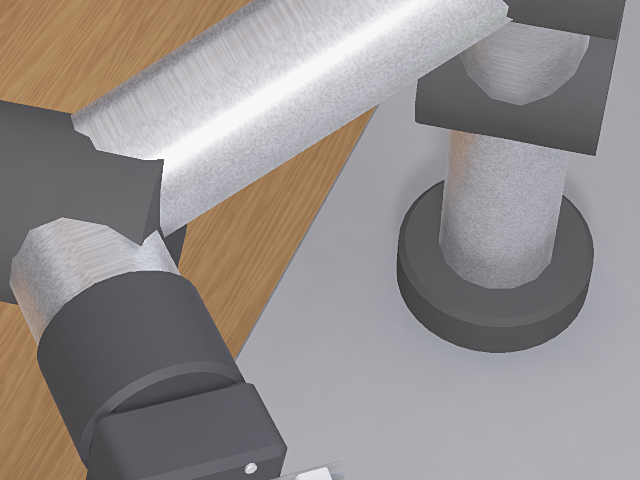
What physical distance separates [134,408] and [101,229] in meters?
0.086

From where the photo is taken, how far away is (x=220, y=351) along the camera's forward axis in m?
0.811

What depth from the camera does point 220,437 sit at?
0.788 metres

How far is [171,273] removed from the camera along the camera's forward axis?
83.1cm

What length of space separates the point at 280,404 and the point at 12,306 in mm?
1102

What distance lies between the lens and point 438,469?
113.7cm

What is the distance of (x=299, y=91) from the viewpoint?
0.848 metres

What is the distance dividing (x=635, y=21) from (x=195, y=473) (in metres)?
0.671

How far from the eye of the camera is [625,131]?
1289 millimetres

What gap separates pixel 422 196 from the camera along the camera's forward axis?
1.213m

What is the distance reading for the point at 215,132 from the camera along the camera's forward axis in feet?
2.788

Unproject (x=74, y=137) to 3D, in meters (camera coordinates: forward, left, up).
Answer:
(0.858, 0.105, 0.044)

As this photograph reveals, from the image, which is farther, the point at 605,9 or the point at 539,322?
the point at 539,322

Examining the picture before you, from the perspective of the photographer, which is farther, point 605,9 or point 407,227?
point 407,227

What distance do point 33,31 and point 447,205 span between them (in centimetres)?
140.4

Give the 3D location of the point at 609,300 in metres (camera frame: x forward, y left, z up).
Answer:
(1.209, -0.175, -0.037)

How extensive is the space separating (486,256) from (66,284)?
0.379 metres

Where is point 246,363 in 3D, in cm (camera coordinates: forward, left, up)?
(117.9, 4.3, -7.3)

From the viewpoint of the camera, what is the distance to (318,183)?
91.54 inches
